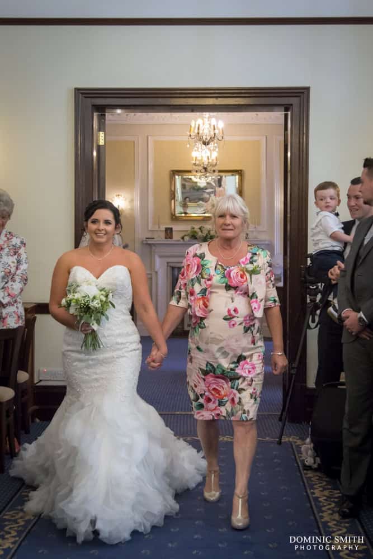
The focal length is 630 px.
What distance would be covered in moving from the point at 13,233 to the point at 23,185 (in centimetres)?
66

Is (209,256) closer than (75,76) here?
Yes

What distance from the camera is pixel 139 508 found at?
11.2ft

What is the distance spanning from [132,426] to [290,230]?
8.94ft

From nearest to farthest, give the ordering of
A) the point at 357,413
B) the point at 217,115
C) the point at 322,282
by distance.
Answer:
1. the point at 357,413
2. the point at 322,282
3. the point at 217,115

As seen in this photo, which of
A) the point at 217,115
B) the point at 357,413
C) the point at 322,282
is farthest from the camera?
the point at 217,115

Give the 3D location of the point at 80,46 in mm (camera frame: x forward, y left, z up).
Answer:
(5586, 937, 2058)

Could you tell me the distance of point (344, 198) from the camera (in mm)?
5578

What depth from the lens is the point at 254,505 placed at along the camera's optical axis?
149 inches

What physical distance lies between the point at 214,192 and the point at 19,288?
23.5ft

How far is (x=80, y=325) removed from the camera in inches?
141

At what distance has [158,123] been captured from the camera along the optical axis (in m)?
11.6

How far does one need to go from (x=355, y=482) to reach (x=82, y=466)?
149cm

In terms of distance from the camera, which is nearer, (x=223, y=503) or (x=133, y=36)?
(x=223, y=503)

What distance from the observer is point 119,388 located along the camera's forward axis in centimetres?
366

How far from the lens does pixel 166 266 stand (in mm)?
11695

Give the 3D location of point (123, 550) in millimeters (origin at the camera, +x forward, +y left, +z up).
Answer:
(3219, 321, -1376)

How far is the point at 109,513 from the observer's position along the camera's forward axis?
10.8 feet

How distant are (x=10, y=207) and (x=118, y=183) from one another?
22.5 ft

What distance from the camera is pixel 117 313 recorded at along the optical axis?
377cm

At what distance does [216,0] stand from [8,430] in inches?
155

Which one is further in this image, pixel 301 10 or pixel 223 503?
pixel 301 10

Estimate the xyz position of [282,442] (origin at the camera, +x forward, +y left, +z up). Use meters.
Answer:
(5.09, -0.77, -1.31)
